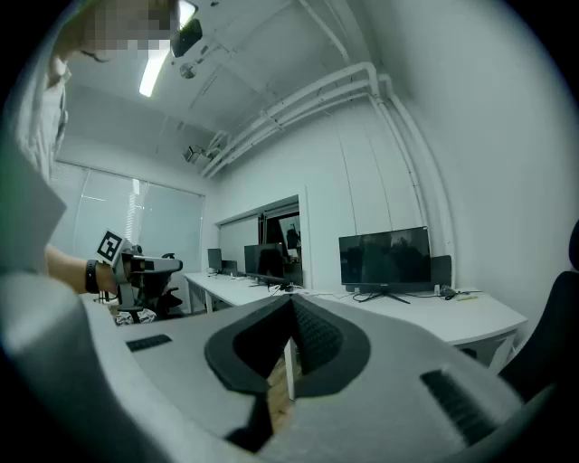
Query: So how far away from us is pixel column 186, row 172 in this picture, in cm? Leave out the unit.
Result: 241.1
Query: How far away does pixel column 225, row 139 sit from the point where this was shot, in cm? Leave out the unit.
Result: 217.2
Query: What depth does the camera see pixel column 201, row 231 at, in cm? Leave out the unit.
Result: 256.9
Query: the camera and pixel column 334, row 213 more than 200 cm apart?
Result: Nope.
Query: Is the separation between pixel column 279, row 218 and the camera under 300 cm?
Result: Yep.
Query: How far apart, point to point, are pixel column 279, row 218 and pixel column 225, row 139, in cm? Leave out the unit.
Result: 186.6
